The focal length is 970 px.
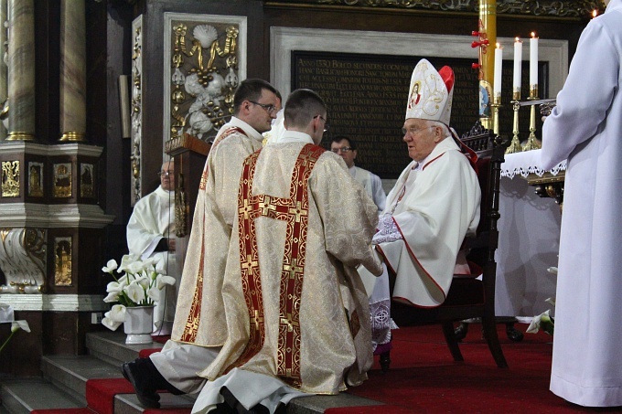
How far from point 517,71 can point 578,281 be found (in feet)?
10.2

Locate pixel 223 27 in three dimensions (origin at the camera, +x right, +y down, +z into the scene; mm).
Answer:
(-834, -1712, 9234)

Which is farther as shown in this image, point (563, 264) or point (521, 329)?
point (521, 329)

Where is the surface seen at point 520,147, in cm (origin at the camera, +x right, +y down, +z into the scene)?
(155, -44, 714)

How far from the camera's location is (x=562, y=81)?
32.2 ft

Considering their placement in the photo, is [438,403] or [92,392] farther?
[92,392]

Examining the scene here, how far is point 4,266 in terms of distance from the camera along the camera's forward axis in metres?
8.29

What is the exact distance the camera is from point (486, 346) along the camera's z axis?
6445 millimetres

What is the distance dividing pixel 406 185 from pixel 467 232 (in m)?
0.61

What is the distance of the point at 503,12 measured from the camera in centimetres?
972

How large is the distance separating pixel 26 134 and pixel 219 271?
4311 millimetres

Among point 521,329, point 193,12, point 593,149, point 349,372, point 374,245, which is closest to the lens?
point 593,149

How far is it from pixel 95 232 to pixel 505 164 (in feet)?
12.2

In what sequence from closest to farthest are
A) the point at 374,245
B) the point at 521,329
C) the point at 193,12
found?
the point at 374,245, the point at 521,329, the point at 193,12

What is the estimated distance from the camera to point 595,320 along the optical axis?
3.56 metres

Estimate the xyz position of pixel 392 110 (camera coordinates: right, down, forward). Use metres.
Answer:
(0.82, -0.97, 9.71)

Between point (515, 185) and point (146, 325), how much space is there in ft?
9.68

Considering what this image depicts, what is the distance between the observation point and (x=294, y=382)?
4.19 meters

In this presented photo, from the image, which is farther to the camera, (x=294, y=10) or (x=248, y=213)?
(x=294, y=10)

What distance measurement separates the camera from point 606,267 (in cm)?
356

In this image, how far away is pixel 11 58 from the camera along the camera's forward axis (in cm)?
845

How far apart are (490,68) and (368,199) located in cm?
320

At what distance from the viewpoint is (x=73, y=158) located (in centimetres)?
842
